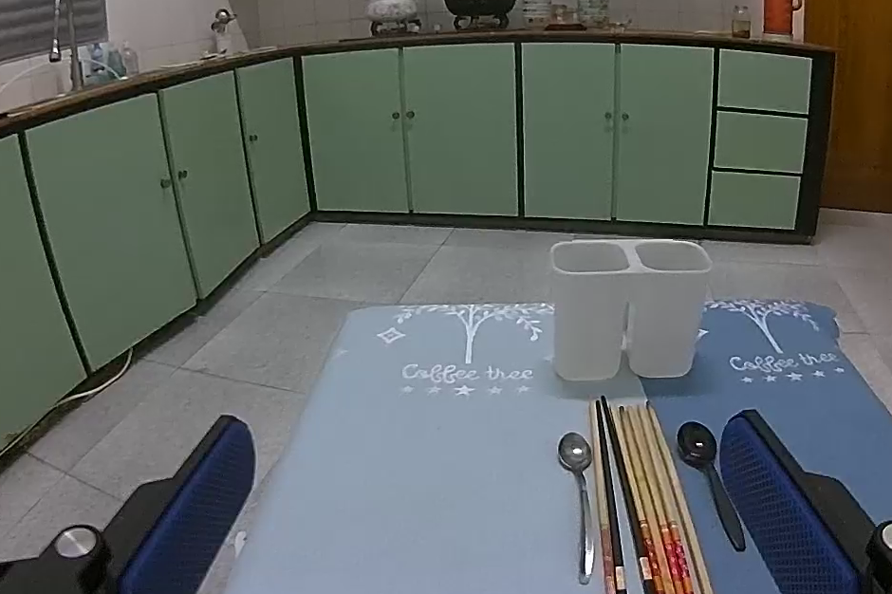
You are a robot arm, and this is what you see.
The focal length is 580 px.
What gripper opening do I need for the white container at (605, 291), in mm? 67
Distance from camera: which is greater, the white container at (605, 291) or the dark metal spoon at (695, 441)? white container
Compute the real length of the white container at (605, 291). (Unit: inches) 5.5
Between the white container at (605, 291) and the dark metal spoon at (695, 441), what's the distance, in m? 0.157
